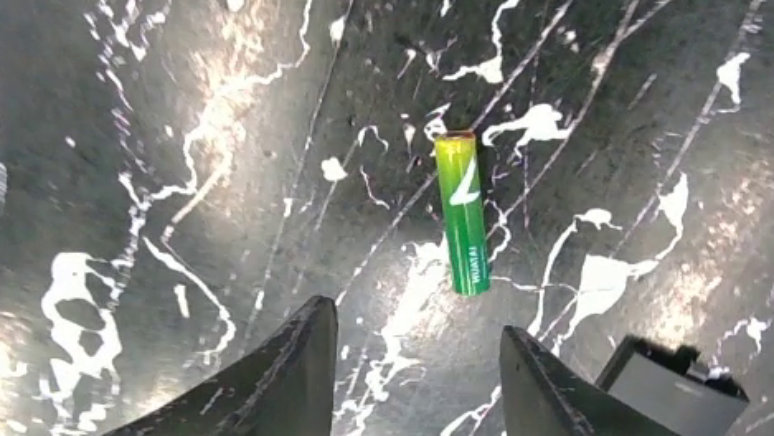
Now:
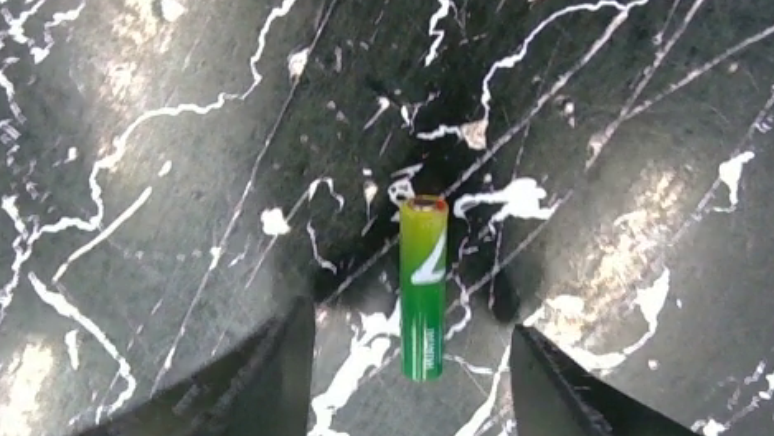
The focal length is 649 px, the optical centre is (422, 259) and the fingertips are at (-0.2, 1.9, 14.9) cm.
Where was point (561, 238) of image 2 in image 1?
[581, 155]
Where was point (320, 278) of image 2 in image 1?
[376, 214]
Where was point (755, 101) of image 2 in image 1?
[739, 5]
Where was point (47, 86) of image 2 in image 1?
[147, 78]
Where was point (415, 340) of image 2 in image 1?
[461, 259]
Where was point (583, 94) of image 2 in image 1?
[581, 22]
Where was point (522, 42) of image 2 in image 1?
out of view
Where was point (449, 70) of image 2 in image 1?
[462, 17]
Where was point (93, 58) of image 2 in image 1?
[178, 49]
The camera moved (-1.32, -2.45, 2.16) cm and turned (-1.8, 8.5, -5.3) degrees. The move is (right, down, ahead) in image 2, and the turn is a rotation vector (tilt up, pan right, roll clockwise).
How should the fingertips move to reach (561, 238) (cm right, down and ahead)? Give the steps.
Match in image 1: (581, 155)
Lens distortion: small
With the camera's turn undone = (581, 155) rotated by (1.8, -8.5, 5.3) degrees = (492, 147)
Parallax in y = 147 - 238 = -91 px
Pixels from centre = 147 - 259 = -112 px
Depth = (focal length * move down - pixels from centre * move ahead) / parallax = (649 * (-2.45) - (-112) * 2.16) / (-91) = (-1590.05 - (-241.92)) / (-91) = -1348.13 / (-91) = 14.8 cm
Right of the camera = (x - centre x) * depth / focal length = (561 - 422) * 14.8 / 649 = 3.2 cm
Down from the camera = (y - centre y) * depth / focal length = (238 - 259) * 14.8 / 649 = -0.5 cm
From the fingertips = (right, down, depth) - fingertips = (3.2, -0.5, 14.8) - (-0.2, 1.9, 14.9) = (3.4, -2.4, -0.1) cm
Between the fingers? no
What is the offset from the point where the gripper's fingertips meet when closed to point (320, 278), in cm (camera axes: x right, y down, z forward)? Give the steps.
Match in image 1: (376, 214)
Lens distortion: small
With the camera's turn undone = (376, 214) rotated by (1.8, -8.5, 5.3) degrees = (283, 184)
Parallax in y = 184 - 278 = -94 px
Pixels from centre = 184 - 259 = -75 px
Depth = (focal length * move down - pixels from centre * move ahead) / parallax = (649 * (-2.45) - (-75) * 2.16) / (-94) = (-1590.05 - (-162)) / (-94) = -1428.05 / (-94) = 15.2 cm
Right of the camera = (x - centre x) * depth / focal length = (320 - 422) * 15.2 / 649 = -2.4 cm
Down from the camera = (y - centre y) * depth / focal length = (278 - 259) * 15.2 / 649 = 0.4 cm
From the fingertips = (right, down, depth) - fingertips = (-2.4, 0.4, 15.2) - (-0.2, 1.9, 14.9) = (-2.2, -1.5, 0.3) cm
Between the fingers? maybe
